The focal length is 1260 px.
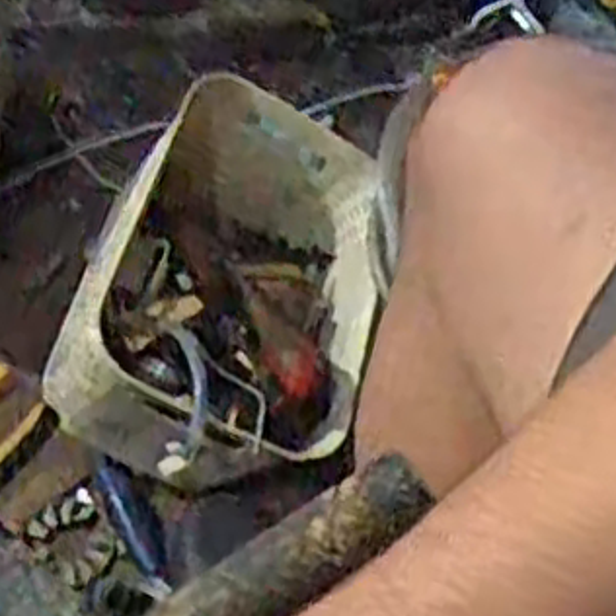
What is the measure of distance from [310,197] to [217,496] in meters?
0.27

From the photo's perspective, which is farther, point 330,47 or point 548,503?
point 330,47

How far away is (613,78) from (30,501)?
1.902 ft

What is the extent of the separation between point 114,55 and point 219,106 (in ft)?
1.04

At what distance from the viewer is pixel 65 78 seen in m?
1.18

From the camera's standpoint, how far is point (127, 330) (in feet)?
2.88

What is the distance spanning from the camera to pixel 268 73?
1.29 meters

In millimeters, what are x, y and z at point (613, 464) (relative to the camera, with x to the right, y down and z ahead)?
(76, 39, 327)

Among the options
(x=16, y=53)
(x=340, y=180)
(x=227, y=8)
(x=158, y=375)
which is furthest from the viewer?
(x=227, y=8)

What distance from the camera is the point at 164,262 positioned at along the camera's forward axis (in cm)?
89.9

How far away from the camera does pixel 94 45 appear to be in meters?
1.26

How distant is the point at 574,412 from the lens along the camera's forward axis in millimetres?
342

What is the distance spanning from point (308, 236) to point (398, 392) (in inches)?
17.11

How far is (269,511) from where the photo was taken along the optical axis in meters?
0.91

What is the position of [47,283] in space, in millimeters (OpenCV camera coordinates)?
(-220, -20, 1054)

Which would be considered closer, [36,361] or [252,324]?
[252,324]

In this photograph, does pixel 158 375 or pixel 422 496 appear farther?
pixel 158 375

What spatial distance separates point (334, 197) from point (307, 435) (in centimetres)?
24.3

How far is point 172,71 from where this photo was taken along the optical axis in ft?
4.21

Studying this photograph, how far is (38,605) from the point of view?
0.55 meters

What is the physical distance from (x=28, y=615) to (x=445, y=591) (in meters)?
0.28

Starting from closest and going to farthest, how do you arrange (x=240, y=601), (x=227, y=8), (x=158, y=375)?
(x=240, y=601)
(x=158, y=375)
(x=227, y=8)

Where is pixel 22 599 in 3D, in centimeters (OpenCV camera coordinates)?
(-12.6, 12.8, 55.1)
